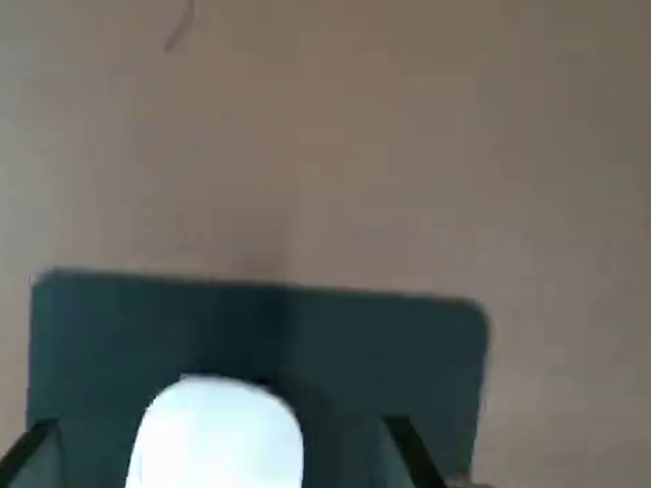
Euclidean distance to the white mouse from fingertips (inches)	1.0
